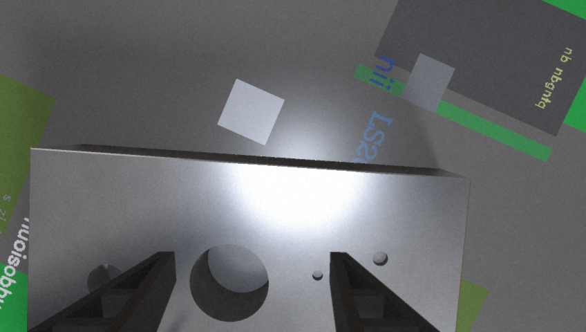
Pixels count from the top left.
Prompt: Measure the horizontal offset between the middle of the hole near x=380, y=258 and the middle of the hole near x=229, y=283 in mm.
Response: around 58 millimeters

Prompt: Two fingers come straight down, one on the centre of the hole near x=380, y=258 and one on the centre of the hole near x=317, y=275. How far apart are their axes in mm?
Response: around 24 millimeters

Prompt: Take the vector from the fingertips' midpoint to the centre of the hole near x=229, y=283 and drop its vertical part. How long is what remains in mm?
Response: around 30 millimeters

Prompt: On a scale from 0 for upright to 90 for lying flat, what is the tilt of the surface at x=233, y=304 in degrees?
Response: around 0°

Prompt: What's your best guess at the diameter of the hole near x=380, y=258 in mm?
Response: around 6 millimeters

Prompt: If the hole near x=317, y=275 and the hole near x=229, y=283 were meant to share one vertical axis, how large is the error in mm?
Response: around 34 millimeters

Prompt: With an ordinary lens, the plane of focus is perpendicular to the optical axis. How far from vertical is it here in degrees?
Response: around 85°

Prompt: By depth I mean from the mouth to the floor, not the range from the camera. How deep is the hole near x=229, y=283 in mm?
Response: around 32 millimeters

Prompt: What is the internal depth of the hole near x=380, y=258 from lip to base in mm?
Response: around 4 millimeters

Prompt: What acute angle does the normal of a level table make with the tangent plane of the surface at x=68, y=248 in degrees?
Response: around 90°

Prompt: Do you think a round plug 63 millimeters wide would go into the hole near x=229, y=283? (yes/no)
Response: no

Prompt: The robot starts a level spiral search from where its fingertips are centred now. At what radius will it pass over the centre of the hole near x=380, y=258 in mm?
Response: around 43 millimeters

